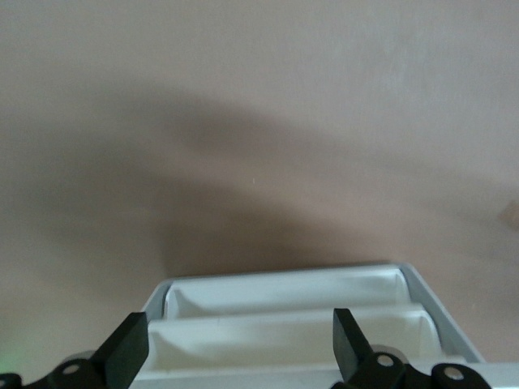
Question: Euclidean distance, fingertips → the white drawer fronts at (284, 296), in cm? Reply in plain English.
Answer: The white drawer fronts at (284, 296) are 19.0 cm away.

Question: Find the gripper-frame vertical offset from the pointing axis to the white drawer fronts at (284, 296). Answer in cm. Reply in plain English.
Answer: In the end effector's frame, the vertical correction needed to align with the white drawer fronts at (284, 296) is 6.2 cm down.

